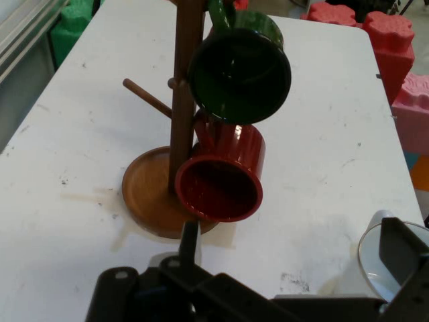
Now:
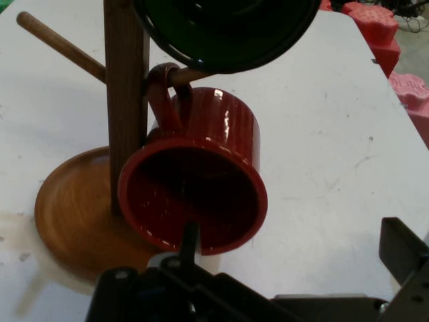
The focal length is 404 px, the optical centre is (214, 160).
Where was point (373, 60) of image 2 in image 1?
[377, 75]
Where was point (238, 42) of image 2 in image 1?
[247, 104]
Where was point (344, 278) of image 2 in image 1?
[317, 244]
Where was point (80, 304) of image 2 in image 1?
[149, 246]
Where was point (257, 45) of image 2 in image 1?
[257, 109]
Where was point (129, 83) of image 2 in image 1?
[185, 120]
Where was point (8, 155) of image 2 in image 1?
[99, 149]
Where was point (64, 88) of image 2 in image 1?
[133, 98]
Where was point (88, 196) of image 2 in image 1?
[153, 180]
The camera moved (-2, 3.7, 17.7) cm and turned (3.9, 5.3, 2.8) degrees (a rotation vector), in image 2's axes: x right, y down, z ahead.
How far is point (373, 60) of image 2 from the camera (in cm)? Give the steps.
In image 1: (377, 75)
Lens distortion: small
Without the rotation = (377, 75) rotated by (-3.9, -5.3, -2.8) degrees = (330, 99)
Disparity in x = 330 - 373 = -43 px
Pixels from centre = 330 - 214 = 116 px
Depth = (focal length * move right - pixels from centre * move ahead) / disparity = (404 * (-2) - 116 * 17.7) / (-43) = (-808 - 2053.2) / (-43) = -2861.2 / (-43) = 66.5 cm
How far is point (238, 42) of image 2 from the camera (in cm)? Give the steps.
In image 1: (247, 104)
Lens distortion: small
Without the rotation = (247, 104) rotated by (-3.9, -5.3, -2.8) degrees = (207, 131)
Disparity in y = 131 - 42 = 89 px
Pixels from centre = 131 - 160 = -29 px
Depth = (focal length * move down - pixels from centre * move ahead) / disparity = (404 * 3.7 - (-29) * 17.7) / 89 = (1494.8 - (-513.3)) / 89 = 2008.1 / 89 = 22.6 cm
